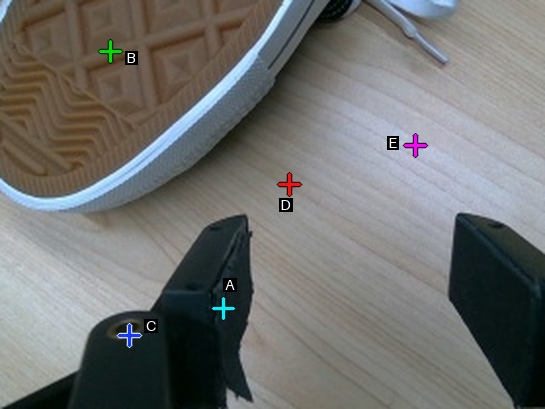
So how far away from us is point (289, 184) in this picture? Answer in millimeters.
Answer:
181 millimeters
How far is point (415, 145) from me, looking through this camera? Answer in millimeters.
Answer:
180 millimeters
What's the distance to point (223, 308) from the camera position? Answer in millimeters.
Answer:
76 millimeters
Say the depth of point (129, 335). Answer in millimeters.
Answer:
68 millimeters
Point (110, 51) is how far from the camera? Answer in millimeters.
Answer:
148 millimeters
